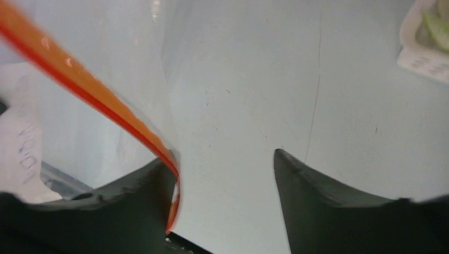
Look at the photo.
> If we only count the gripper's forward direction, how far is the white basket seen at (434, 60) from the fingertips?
6.9 centimetres more.
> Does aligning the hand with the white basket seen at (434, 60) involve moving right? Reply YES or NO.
YES
